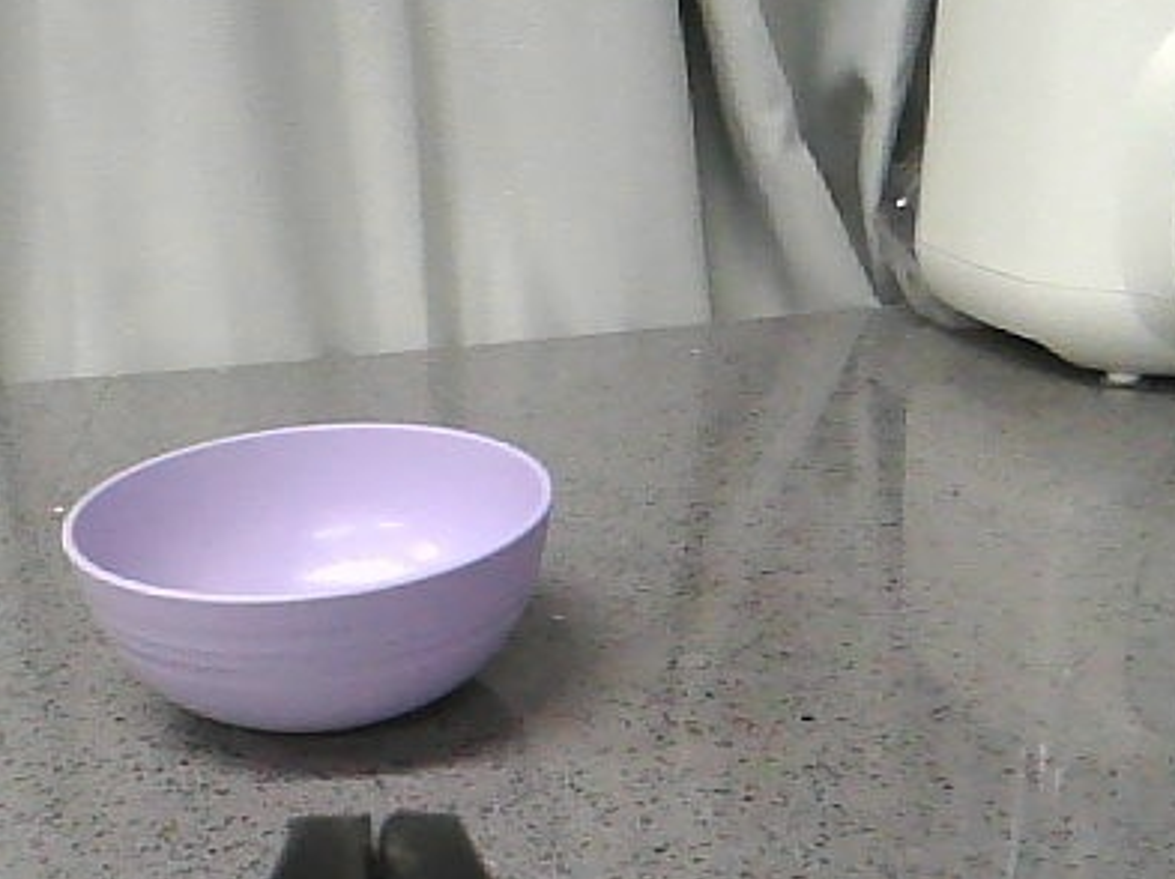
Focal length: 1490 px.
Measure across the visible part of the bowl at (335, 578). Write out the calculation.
True span: about 11.6 cm
Endpoints: (79, 578), (536, 578)
Span in the image = 536 - 79 = 457 px
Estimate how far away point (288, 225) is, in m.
0.768
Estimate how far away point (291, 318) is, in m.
0.785
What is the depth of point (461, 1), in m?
0.743
